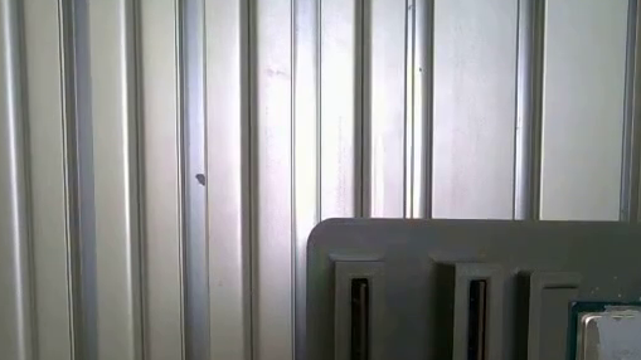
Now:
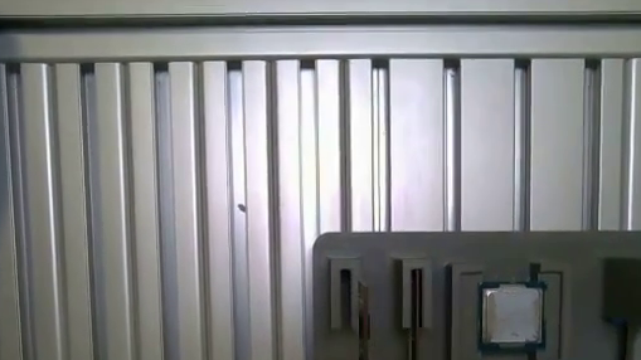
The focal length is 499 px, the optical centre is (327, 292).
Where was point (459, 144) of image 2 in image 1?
[538, 84]
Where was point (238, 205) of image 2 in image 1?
[195, 174]
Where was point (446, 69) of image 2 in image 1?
out of view
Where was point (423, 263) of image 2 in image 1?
[489, 272]
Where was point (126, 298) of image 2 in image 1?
[23, 315]
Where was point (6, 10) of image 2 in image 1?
out of view
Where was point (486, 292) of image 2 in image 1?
[584, 318]
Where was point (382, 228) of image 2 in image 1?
[416, 209]
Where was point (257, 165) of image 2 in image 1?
[225, 112]
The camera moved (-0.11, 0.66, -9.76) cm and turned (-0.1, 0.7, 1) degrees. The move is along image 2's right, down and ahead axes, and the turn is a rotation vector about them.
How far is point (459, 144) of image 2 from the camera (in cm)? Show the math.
Match in image 1: (538, 84)
Lens distortion: small
With the camera's turn undone = (538, 84) rotated by (0.1, -0.7, -1) degrees = (527, 80)
Disparity in x = 527 - 459 = 68 px
Pixels from centre = 527 - 327 = 200 px
Depth = (focal length · move right - pixels from centre · move ahead) / disparity = (499 · (-0.11) - 200 · (-9.76)) / 68 = (-54.89 - (-1952)) / 68 = 1897.11 / 68 = 27.9 cm
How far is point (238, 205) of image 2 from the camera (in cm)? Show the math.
Match in image 1: (195, 174)
Lens distortion: small
With the camera's turn undone = (195, 174) rotated by (0.1, -0.7, -1) degrees = (186, 175)
Disparity in x = 186 - 238 = -52 px
Pixels from centre = 186 - 327 = -141 px
Depth = (focal length · move right - pixels from centre · move ahead) / disparity = (499 · (-0.11) - (-141) · (-9.76)) / (-52) = (-54.89 - 1376.16) / (-52) = -1431.05 / (-52) = 27.5 cm
